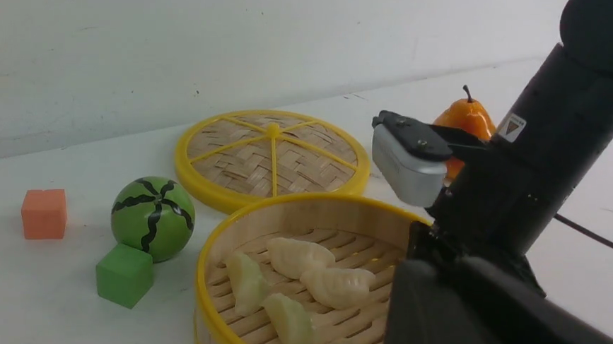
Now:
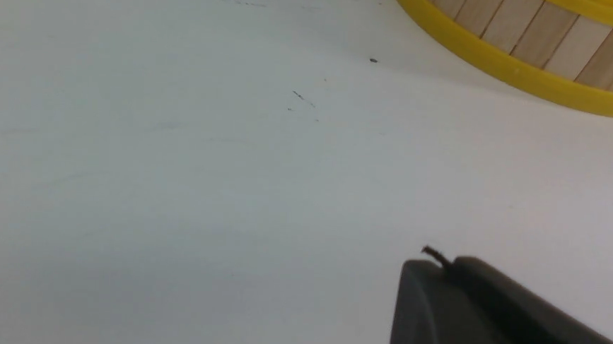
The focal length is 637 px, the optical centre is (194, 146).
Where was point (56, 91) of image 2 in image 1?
out of view
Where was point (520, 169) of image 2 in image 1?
out of view
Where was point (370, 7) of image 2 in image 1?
out of view
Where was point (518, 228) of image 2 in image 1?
out of view
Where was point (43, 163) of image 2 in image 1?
out of view
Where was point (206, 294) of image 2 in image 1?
out of view
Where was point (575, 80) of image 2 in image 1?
out of view
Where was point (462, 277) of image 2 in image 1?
on the gripper
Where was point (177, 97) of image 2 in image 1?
out of view
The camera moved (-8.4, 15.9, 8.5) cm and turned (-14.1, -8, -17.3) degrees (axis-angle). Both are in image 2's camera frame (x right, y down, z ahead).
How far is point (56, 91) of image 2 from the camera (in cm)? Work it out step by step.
Match in image 1: out of view, so can't triangulate
Depth by eye ≈ 28.5 cm
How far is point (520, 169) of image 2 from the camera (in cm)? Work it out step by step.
Match in image 1: out of view, so can't triangulate
Depth by eye ≈ 30.3 cm
